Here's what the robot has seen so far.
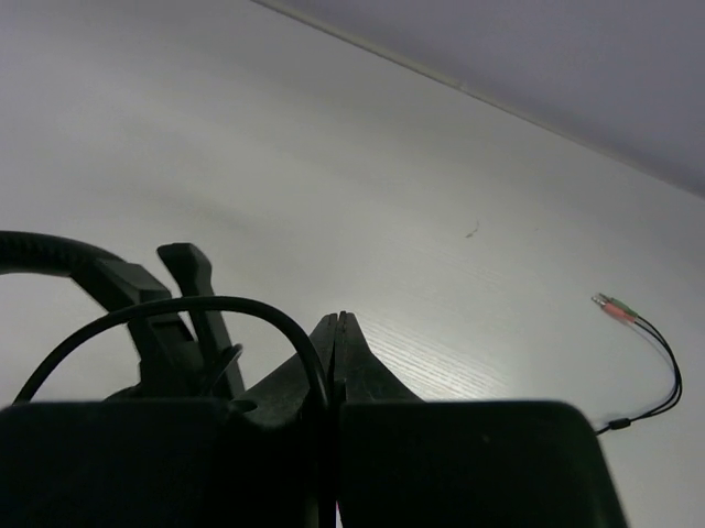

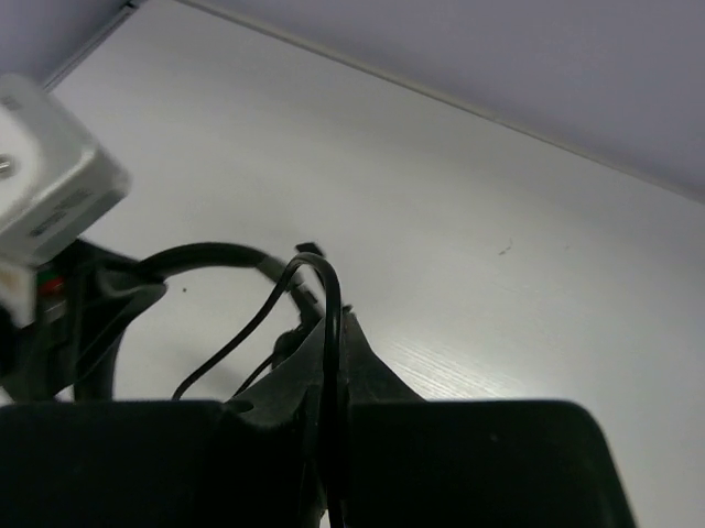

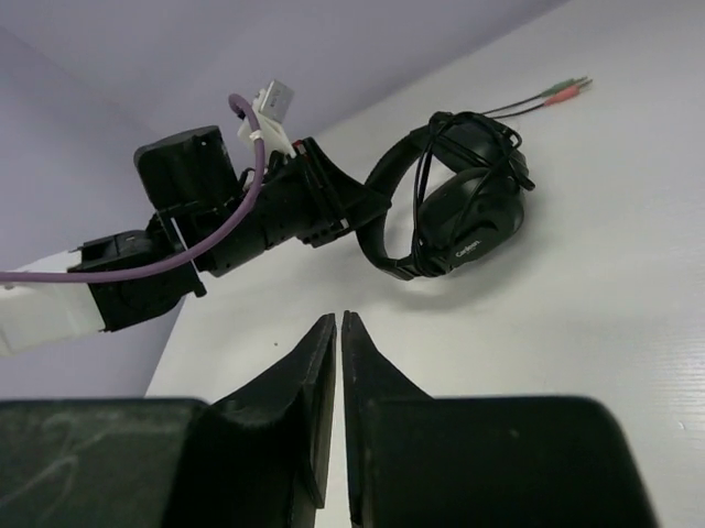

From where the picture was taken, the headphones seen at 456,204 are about 13.6 inches away.
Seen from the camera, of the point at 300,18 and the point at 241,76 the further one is the point at 241,76.
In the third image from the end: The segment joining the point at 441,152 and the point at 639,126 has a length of 9.5 inches.
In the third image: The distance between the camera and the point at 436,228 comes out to 13.9 inches.
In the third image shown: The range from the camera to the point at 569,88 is 16.9 inches.
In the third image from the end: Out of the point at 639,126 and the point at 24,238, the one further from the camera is the point at 639,126.
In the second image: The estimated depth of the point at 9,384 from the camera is 7.0 inches.
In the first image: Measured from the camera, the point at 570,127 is 21.9 inches away.
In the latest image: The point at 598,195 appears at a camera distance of 13.8 inches.
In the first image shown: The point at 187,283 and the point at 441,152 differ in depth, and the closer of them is the point at 187,283.
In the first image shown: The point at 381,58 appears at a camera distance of 21.7 inches.
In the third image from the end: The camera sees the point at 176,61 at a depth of 19.8 inches.
